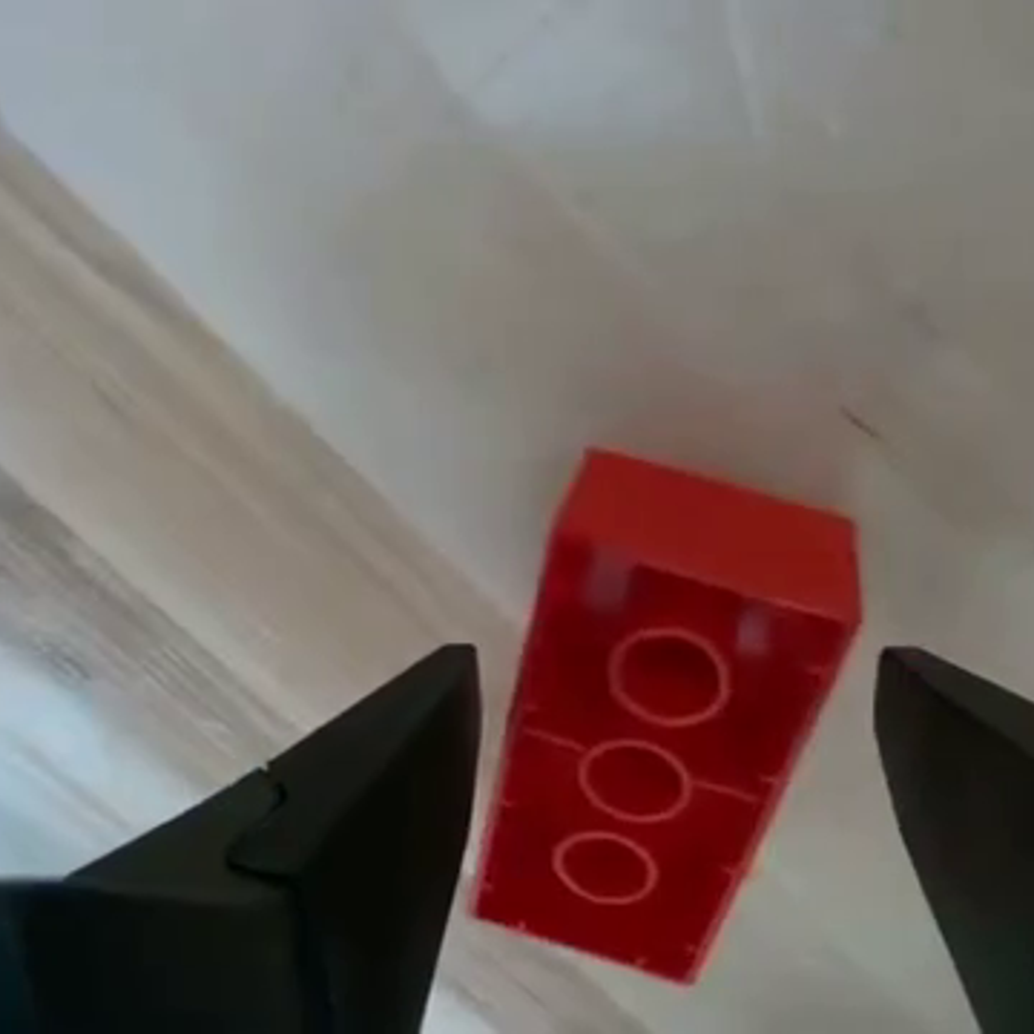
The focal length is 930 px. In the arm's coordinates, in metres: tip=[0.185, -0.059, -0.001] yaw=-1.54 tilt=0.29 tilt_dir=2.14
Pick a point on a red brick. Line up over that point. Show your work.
Red brick: pixel (664, 716)
Spot straight below the gripper: (689, 688)
Gap right in the image ≈ -0.001 m
Gap up in the image ≈ 0.008 m, after correcting for the viewing angle (in raw pixels, the point is below the landing spot)
Image right, in the arm's axes = (cos(yaw), sin(yaw)) = (cos(-1.54), sin(-1.54)) = (0.031, -1.000)
Image up, in the arm's axes = (-sin(yaw), cos(yaw)) = (1.000, 0.031)
Move = gap right · image right + gap up · image up = -0.001 · (0.031, -1.000) + 0.008 · (1.000, 0.031) = (0.008, 0.001) m
Target = tip + move = (0.185, -0.059) + (0.008, 0.001) = (0.193, -0.058) m
Length of the move = √(0.008² + 0.001²) = 0.008 m
Lined up to begin with (within 0.02 m)? 0.008 < 0.02, so yes
